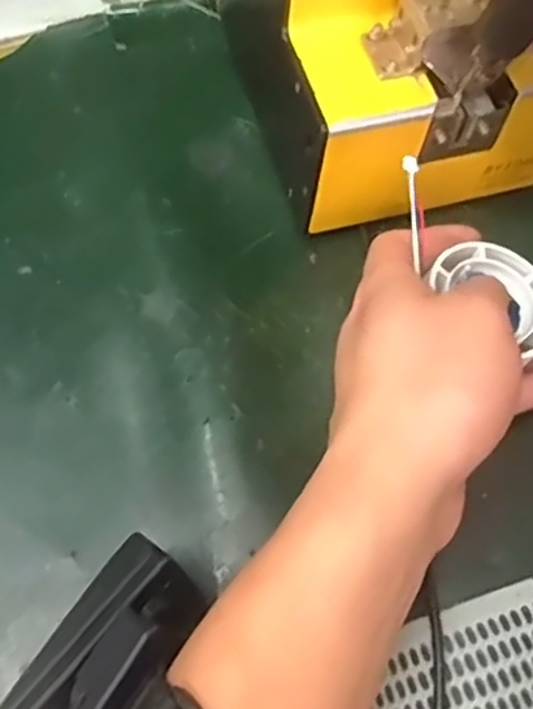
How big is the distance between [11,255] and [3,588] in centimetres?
15.0

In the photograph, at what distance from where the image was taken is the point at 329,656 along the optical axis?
0.700ft

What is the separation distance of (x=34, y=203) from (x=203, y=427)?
14.8 cm

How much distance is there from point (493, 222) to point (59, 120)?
0.23 metres

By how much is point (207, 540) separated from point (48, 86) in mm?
259

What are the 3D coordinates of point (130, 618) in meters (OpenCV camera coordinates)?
(-0.041, 0.079, 0.229)

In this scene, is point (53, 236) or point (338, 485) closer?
point (338, 485)

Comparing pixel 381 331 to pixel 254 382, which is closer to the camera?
pixel 381 331

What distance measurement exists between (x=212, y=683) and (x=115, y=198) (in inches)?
9.14

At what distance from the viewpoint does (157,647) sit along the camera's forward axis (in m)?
0.23

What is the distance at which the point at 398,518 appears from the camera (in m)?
0.22

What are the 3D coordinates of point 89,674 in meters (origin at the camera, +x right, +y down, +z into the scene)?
(-0.053, 0.095, 0.228)

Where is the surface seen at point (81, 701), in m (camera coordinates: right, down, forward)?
(-0.055, 0.101, 0.225)

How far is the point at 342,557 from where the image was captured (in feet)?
0.70

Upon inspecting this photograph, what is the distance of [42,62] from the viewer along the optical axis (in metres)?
0.40

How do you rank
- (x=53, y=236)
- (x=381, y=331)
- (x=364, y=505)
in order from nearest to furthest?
(x=364, y=505), (x=381, y=331), (x=53, y=236)

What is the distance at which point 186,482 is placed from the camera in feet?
0.97

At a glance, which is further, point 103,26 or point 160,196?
point 103,26

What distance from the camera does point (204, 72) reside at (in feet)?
1.30

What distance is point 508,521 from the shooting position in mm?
299

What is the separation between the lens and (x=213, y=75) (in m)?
0.40

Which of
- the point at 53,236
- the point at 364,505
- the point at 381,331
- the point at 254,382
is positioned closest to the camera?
the point at 364,505

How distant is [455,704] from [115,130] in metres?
0.30
